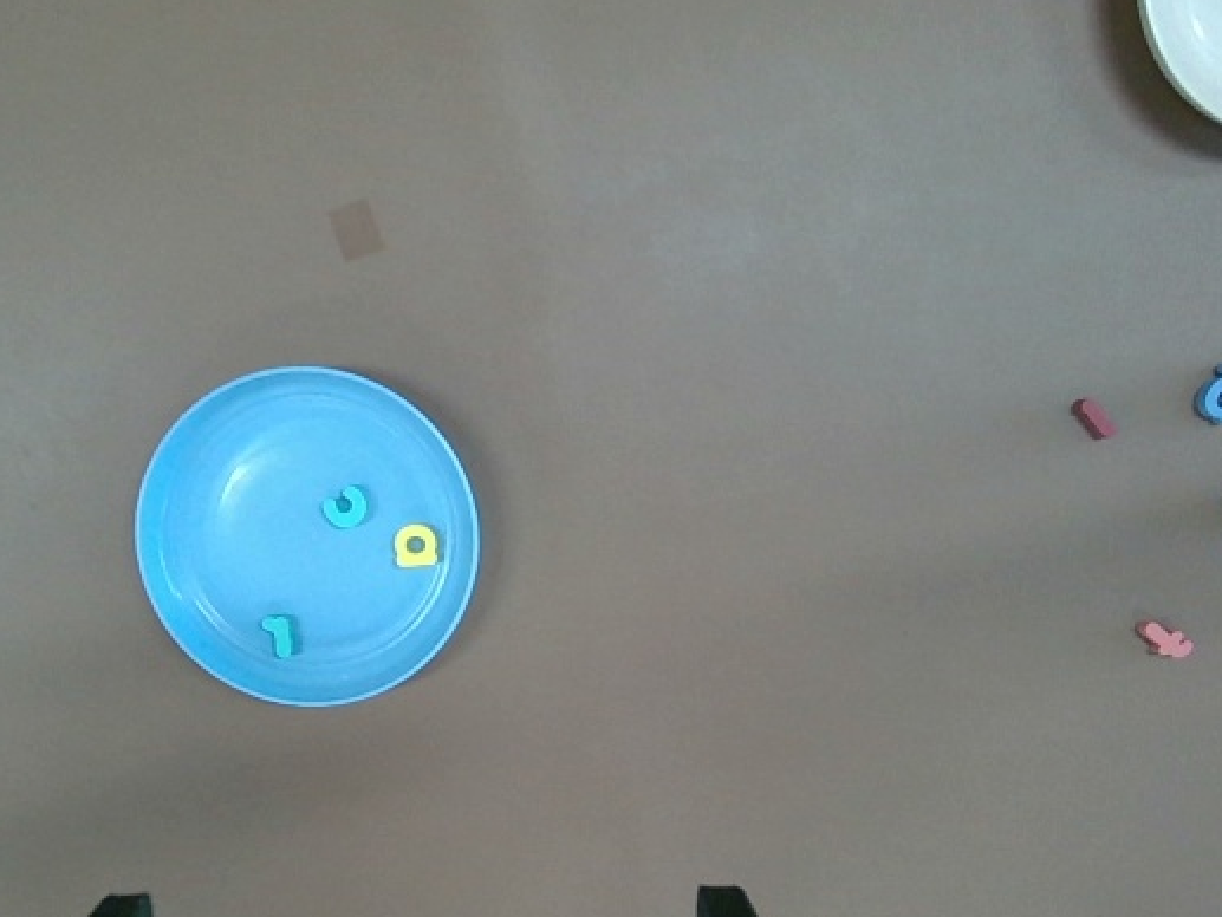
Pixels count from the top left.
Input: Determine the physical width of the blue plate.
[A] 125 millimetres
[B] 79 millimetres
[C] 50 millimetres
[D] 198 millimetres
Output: [D]
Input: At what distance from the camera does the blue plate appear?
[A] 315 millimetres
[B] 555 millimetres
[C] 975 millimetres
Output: [B]
